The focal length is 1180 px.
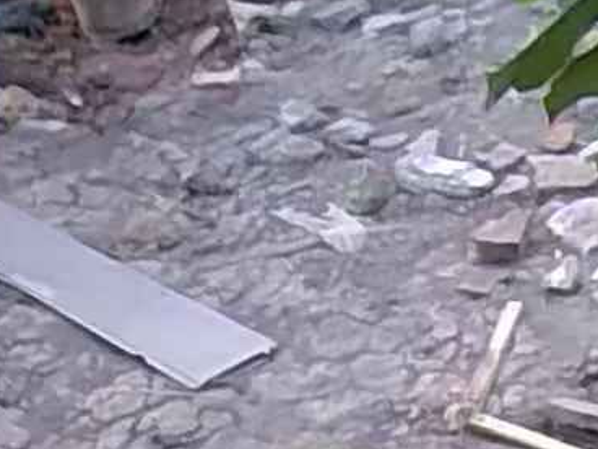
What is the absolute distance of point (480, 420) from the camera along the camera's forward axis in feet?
3.972

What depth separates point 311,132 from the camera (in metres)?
1.782

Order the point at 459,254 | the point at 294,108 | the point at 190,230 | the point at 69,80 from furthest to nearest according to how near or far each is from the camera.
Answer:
the point at 69,80, the point at 294,108, the point at 190,230, the point at 459,254

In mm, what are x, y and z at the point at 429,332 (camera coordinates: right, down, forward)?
(151, 125, 1360)

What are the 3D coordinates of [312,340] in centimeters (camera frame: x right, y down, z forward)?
(1.6, 13.5, 137.3)

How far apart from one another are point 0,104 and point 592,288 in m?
1.248

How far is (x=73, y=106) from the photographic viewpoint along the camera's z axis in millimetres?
2187

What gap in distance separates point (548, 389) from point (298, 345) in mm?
296

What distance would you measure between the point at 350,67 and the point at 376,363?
0.766 meters

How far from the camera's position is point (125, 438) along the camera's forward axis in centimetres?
124.3

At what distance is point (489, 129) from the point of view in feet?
5.779

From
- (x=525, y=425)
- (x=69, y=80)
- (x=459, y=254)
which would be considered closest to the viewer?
(x=525, y=425)

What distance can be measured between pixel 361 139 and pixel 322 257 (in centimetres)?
30.5

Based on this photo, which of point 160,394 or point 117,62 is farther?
point 117,62

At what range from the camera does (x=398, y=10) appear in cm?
212.6

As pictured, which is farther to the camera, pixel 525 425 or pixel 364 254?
pixel 364 254

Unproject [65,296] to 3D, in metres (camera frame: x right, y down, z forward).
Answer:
(-0.285, 0.089, 1.489)

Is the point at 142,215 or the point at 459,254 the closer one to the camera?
the point at 459,254

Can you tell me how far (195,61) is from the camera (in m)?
2.312

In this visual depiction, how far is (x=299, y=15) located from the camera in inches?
85.27

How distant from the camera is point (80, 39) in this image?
92.89 inches

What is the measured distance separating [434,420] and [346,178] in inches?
20.97

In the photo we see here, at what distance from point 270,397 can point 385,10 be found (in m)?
1.018
